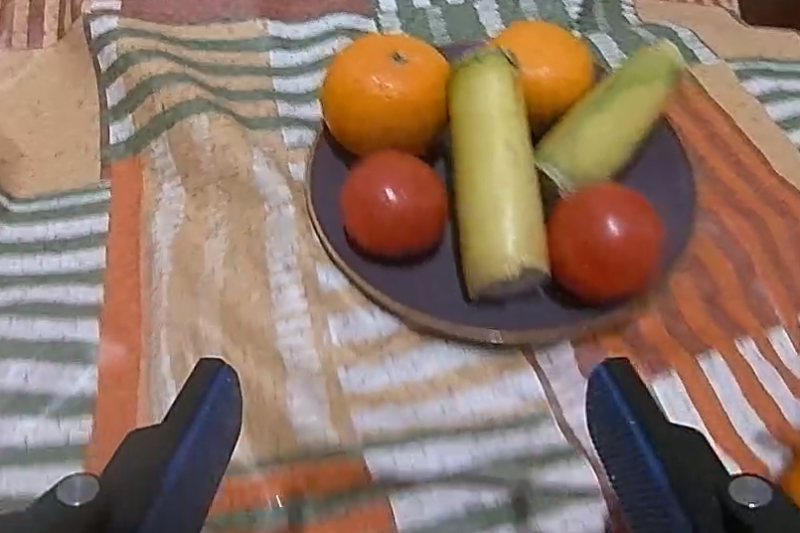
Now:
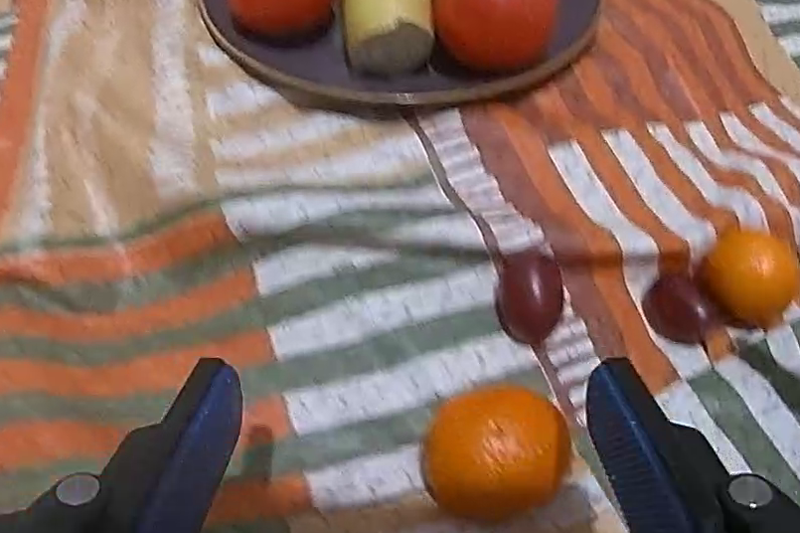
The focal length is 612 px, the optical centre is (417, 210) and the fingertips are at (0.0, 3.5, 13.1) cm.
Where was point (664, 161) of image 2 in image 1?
[751, 382]
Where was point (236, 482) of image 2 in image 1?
out of view
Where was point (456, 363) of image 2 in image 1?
out of view
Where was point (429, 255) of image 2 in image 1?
[549, 494]
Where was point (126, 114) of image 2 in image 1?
[251, 342]
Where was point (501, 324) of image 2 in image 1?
out of view
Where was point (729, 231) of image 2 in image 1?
out of view
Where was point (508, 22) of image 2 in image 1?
[622, 264]
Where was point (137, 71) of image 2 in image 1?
[251, 282]
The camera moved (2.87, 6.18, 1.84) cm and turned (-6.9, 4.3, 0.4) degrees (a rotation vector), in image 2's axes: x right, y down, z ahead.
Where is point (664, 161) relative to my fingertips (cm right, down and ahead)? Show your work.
Same point in image 1: (751, 382)
Lens distortion: too large to triangulate
Depth: about 22.1 cm
Right of the camera: about 9.5 cm
Down from the camera: about -1.9 cm
From the fingertips = (right, down, depth) - fingertips = (9.5, -1.9, 22.1) - (0.0, 3.5, 13.1) = (9.5, -5.4, 9.0) cm
If I closed now, would that point be between the fingertips? no
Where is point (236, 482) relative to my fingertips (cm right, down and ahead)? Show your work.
Same point in image 1: out of view, so can't triangulate
Depth: about 14.8 cm
Right of the camera: about -4.9 cm
Down from the camera: about 7.3 cm
From the fingertips = (right, down, depth) - fingertips = (-4.9, 7.3, 14.8) - (0.0, 3.5, 13.1) = (-4.9, 3.8, 1.7) cm
If I closed now, would that point be between the fingertips? no
